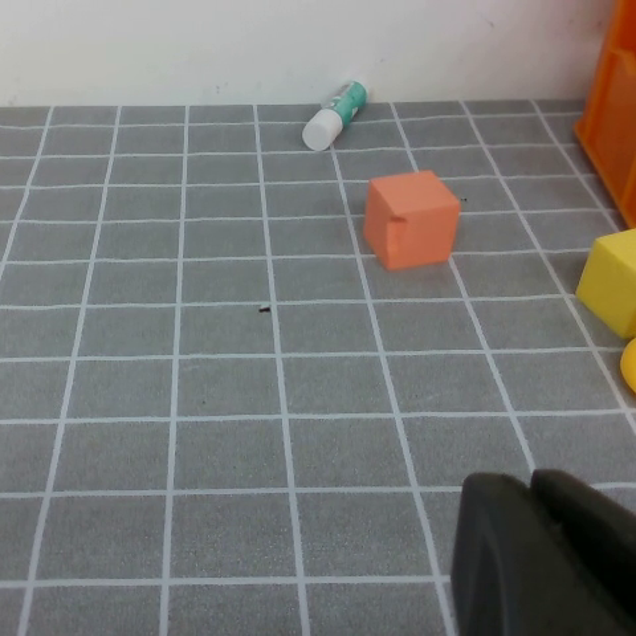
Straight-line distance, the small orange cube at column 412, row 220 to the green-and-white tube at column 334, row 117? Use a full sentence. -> Going straight from the small orange cube at column 412, row 220 to the green-and-white tube at column 334, row 117 covers 140 millimetres.
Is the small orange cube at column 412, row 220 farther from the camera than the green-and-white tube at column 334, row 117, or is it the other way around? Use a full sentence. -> Of the small orange cube at column 412, row 220 and the green-and-white tube at column 334, row 117, the more remote from the camera is the green-and-white tube.
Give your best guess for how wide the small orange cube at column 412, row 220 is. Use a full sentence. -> Edge to edge, the small orange cube at column 412, row 220 spans 51 millimetres.
